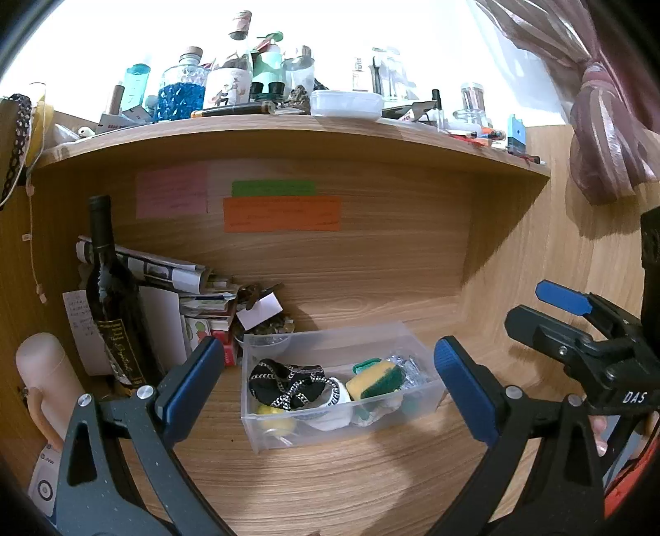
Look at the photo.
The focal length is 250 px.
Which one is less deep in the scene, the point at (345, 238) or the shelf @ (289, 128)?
The shelf @ (289, 128)
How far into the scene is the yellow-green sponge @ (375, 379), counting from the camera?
Approx. 26.3 cm
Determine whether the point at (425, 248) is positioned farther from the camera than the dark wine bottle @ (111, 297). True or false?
True
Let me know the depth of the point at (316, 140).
Approx. 25.1 cm
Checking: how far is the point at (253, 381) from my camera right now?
Approx. 26.5 cm
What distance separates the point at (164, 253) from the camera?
Approx. 39.0 cm
